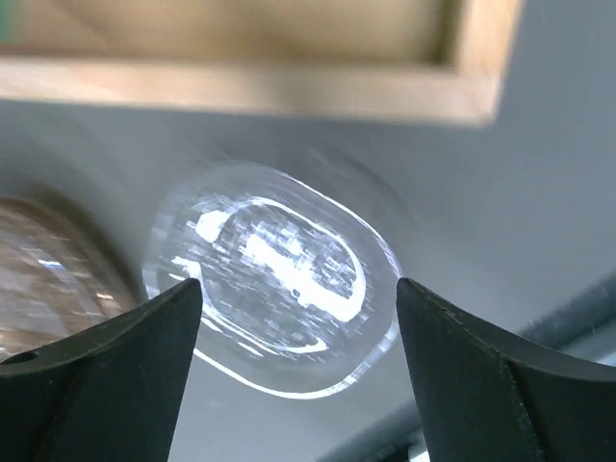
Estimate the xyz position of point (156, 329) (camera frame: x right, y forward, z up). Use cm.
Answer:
(-4.1, 10.1, -2.6)

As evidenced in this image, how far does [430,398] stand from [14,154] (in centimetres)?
28.2

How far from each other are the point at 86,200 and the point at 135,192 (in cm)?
4.0

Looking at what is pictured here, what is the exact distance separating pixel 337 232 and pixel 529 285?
0.106 metres

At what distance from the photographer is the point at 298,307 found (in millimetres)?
240

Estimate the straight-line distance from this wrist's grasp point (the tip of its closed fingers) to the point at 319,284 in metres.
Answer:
0.081

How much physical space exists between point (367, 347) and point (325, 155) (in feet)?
0.411

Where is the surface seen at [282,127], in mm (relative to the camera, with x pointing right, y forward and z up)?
(-13, 194, 55)

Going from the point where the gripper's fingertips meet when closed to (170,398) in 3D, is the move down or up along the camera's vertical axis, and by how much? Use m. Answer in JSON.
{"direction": "down", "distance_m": 0.029}

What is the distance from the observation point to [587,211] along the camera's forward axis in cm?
17.6

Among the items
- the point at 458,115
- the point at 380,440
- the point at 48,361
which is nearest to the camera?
the point at 48,361

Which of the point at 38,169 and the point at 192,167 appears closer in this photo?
the point at 192,167

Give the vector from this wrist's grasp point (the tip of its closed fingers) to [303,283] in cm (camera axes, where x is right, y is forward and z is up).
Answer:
(0.1, 8.2, -1.0)

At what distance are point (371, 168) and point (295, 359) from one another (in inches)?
5.63

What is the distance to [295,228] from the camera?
216 millimetres

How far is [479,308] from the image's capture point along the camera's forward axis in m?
0.210

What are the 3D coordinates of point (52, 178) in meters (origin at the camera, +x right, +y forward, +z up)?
(-0.167, 0.244, 0.036)

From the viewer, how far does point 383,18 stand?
159 millimetres

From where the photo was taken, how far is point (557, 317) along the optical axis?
20.1 cm

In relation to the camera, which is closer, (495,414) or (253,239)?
(495,414)

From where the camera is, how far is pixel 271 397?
281 millimetres

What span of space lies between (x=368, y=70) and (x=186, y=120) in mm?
117

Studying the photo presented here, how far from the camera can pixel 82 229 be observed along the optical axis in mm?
256

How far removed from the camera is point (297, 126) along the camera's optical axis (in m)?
0.192

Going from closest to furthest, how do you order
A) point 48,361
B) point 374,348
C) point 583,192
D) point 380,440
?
point 48,361 < point 583,192 < point 374,348 < point 380,440

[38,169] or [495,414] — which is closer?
[495,414]

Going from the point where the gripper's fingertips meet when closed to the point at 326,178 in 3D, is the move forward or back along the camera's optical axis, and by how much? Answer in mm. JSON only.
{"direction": "forward", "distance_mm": 51}
